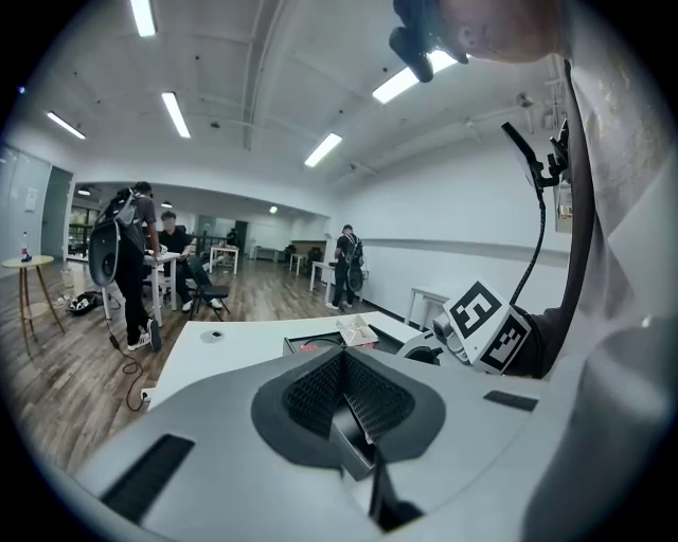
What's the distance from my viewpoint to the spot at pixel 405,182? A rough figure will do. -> 2.7 m
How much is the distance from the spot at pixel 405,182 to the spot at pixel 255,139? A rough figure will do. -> 3.4 m
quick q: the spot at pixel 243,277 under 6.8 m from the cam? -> yep
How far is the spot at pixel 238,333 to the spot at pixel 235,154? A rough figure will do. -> 4.6 m
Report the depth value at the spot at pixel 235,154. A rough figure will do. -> 3.0 m
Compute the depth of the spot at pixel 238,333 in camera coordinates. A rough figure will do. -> 0.4 m
